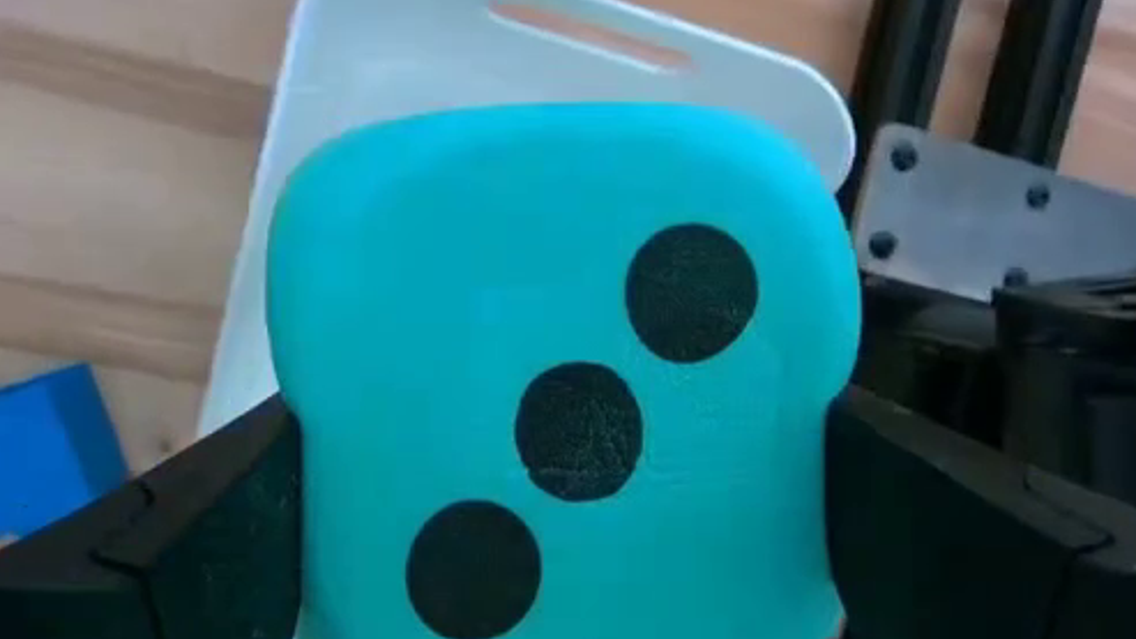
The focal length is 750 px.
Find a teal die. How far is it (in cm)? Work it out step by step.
Pixel: (565, 291)
Edge pixels: (291, 407), (826, 407)
Size in the image = 826 − 291 = 535 px
True size ≈ 6.6 cm
Distance from the camera = focal length × true size ÷ size in the image = 750 × 6.6 ÷ 535 = 9.3 cm
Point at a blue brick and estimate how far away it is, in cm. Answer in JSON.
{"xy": [28, 441], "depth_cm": 21.2}
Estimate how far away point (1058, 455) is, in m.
0.15
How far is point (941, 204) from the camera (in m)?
0.26
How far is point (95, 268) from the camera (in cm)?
23.9
